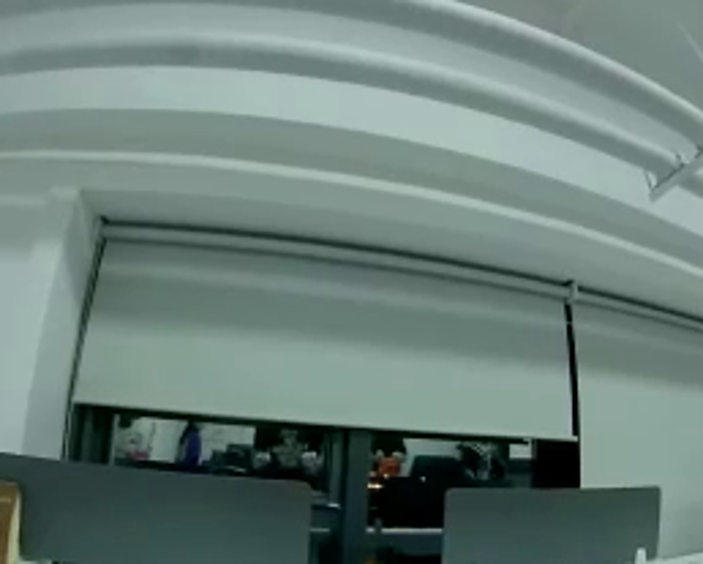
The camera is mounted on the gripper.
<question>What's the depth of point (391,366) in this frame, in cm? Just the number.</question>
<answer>130.9</answer>
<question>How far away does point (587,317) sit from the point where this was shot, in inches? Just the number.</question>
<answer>62.1</answer>
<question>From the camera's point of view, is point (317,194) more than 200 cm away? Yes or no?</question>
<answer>No</answer>
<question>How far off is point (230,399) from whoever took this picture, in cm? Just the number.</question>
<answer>115.7</answer>
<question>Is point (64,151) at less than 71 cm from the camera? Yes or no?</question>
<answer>No</answer>
